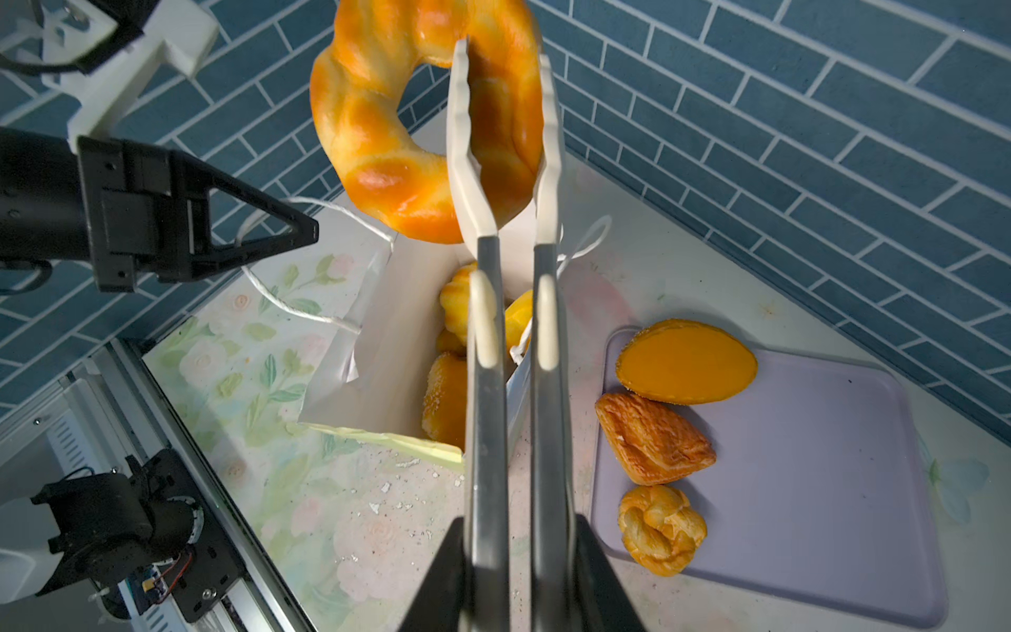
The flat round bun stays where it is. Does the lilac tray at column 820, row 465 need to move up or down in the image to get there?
up
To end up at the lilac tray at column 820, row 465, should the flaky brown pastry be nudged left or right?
right
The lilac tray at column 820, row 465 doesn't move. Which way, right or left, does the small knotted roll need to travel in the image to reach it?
right
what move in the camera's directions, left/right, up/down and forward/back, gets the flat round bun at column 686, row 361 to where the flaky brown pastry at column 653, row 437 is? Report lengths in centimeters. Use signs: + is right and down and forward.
-5.0, +8.0, -2.5
